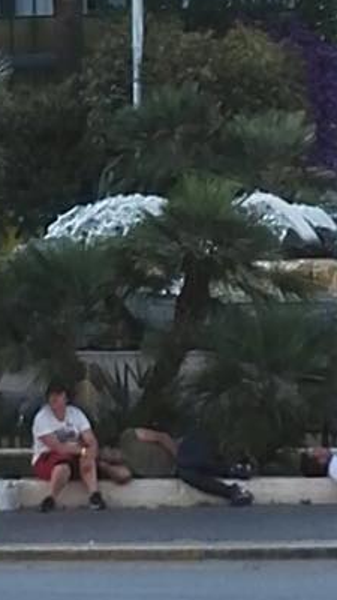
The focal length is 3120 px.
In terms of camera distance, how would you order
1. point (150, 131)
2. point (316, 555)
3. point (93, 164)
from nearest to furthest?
point (316, 555) < point (150, 131) < point (93, 164)

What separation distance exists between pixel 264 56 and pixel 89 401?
36553 mm

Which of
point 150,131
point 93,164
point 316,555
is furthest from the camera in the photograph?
point 93,164

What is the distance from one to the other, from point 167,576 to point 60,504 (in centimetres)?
396

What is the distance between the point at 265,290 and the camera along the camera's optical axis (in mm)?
25782

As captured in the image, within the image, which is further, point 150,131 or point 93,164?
point 93,164

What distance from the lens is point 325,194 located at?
50033 mm

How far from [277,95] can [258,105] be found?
0.44 metres

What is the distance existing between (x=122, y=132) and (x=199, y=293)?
2336 centimetres

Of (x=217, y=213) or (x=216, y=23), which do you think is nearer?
(x=217, y=213)

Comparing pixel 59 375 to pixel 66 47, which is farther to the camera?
pixel 66 47

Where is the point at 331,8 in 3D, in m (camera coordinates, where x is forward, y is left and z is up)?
(65.48, -3.44, 6.13)

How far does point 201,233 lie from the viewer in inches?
994

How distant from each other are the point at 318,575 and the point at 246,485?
368 cm

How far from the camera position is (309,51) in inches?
2572

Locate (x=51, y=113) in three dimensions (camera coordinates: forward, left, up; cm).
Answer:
(6346, 238, 379)

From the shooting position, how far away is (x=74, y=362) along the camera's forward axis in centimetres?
2517

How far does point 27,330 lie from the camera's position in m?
25.3

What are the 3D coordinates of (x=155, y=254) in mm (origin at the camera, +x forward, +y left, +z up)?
(25396, 110, 372)

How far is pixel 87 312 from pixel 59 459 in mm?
1880

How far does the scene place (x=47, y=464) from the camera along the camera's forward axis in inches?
955

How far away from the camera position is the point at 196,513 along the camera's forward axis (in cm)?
2372

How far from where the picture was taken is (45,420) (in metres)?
24.0
